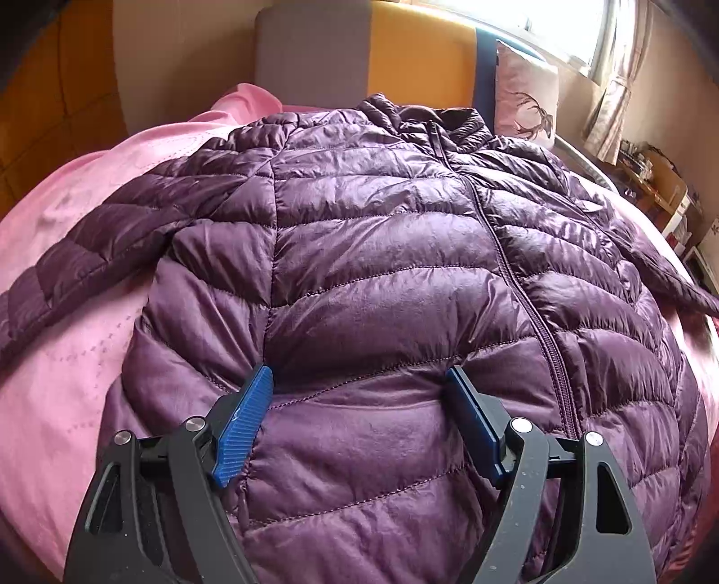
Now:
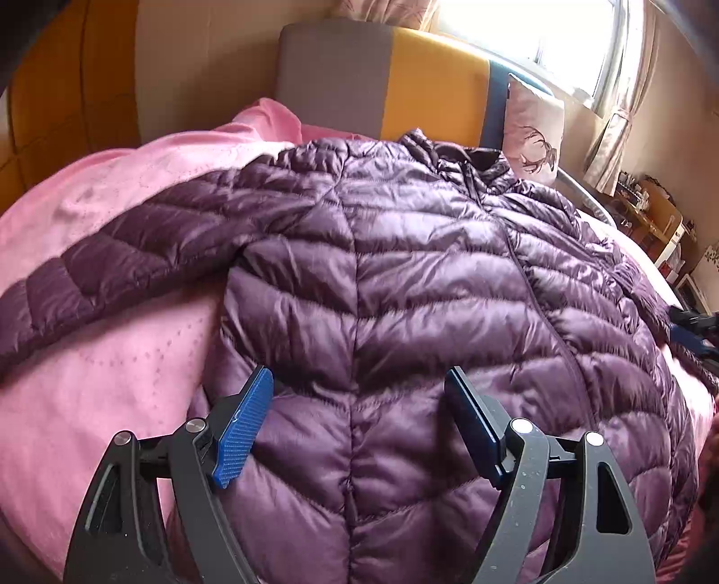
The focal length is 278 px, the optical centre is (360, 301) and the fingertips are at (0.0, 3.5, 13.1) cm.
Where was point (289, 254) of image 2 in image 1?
[206, 237]
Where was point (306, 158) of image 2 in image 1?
[250, 135]
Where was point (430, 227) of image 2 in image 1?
[373, 188]
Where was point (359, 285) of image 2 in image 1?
[275, 264]
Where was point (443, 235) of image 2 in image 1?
[388, 196]
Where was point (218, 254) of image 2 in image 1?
[145, 245]
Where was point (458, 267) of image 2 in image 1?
[398, 231]
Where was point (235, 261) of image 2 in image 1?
[166, 250]
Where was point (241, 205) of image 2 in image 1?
[173, 193]
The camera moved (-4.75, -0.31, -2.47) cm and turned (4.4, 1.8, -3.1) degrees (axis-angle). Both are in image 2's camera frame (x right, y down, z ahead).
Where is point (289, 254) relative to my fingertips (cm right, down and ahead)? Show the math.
Match in image 1: (206, 237)
Lens distortion: too large to triangulate
Depth by eye ≈ 16.5 cm
Right of the camera = (x - centre x) × depth / focal length = (289 - 360) × 16.5 / 278 = -4.2 cm
Down from the camera = (y - centre y) × depth / focal length = (254 - 301) × 16.5 / 278 = -2.8 cm
Offset = (right, down, depth) - fingertips = (-4.2, -2.8, 16.5) - (0.0, 3.5, 13.1) = (-4.2, -6.3, 3.4) cm
Between the fingers? no
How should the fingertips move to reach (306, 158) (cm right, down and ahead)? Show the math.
Match in image 1: (250, 135)
Lens distortion: too large to triangulate
Depth by eye ≈ 25.1 cm
Right of the camera ≈ -5.5 cm
Down from the camera ≈ -14.5 cm
Offset = (right, down, depth) - fingertips = (-5.5, -14.5, 25.1) - (0.0, 3.5, 13.1) = (-5.5, -18.0, 12.0) cm
Between the fingers? no
